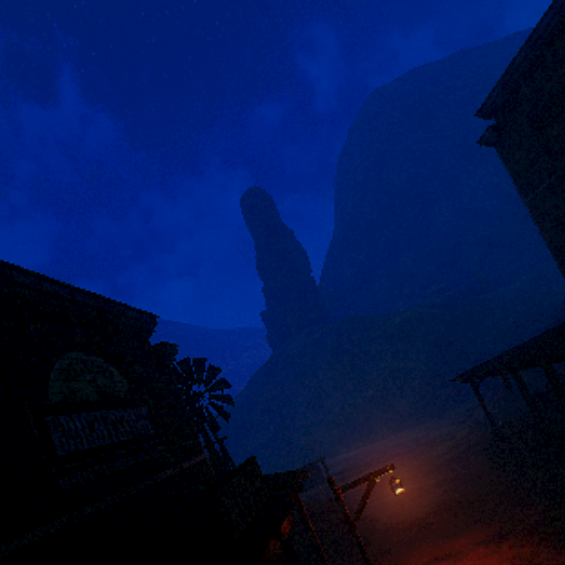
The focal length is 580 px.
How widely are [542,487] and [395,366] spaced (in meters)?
40.2

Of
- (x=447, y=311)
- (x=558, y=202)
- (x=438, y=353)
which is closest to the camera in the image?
(x=558, y=202)

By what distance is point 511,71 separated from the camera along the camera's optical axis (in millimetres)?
20933

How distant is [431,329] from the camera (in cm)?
5905

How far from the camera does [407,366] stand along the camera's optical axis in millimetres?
56856

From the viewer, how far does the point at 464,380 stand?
25.1 meters

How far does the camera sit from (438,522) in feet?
61.3

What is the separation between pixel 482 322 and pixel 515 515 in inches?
1767

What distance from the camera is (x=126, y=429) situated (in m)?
10.9

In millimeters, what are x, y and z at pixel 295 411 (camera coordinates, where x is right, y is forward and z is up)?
(1555, 70458, -16096)

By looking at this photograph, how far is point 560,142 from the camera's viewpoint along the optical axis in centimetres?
2038

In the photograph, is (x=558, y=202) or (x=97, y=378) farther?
(x=558, y=202)

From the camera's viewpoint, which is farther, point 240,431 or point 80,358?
point 240,431

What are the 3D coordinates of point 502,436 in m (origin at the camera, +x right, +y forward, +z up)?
(9.05, 23.96, -6.46)

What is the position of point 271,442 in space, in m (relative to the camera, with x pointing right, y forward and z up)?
(-1.33, 69.64, -19.78)

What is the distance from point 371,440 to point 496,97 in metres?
36.0

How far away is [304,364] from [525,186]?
2119 inches

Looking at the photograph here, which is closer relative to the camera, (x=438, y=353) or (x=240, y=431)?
(x=438, y=353)

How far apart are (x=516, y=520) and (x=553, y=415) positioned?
870 centimetres

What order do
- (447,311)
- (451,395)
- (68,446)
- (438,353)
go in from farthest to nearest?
(447,311) → (438,353) → (451,395) → (68,446)

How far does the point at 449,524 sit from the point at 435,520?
1.12 metres

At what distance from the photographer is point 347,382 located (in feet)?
201

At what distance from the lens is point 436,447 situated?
33.5 m
